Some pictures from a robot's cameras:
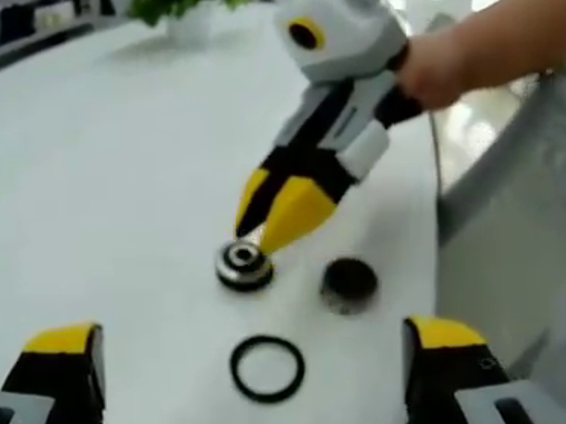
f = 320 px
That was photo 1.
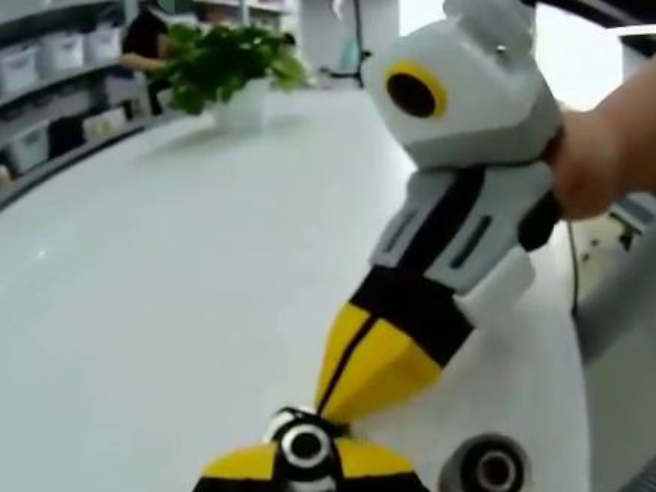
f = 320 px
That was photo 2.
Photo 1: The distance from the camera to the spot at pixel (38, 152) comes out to 342 mm.
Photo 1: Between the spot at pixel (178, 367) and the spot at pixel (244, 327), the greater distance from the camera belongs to the spot at pixel (244, 327).
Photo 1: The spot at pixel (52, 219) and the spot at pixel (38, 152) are 159 mm apart.
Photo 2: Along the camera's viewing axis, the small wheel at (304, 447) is 110 mm out.
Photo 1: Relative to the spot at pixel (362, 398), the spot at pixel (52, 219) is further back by 82 mm.
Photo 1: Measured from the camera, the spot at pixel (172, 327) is 204 mm away.
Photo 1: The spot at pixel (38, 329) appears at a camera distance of 178 mm.
